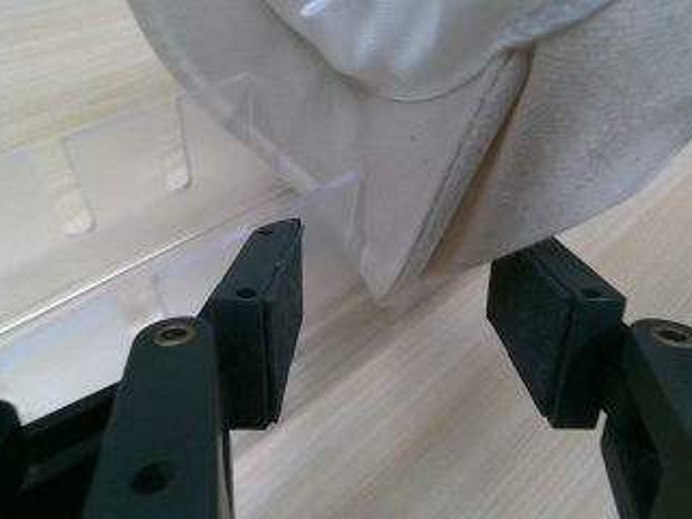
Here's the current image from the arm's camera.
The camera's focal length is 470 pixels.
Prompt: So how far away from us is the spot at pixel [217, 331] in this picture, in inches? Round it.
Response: 3 inches

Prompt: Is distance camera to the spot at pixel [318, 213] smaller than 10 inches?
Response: Yes

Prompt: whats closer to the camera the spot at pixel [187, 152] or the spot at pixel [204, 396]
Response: The spot at pixel [204, 396]

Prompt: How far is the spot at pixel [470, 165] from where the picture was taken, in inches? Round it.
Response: 3 inches

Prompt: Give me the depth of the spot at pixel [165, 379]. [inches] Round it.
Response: 3 inches

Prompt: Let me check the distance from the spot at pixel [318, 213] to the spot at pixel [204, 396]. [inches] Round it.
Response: 4 inches

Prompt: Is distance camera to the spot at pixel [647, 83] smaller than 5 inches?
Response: Yes

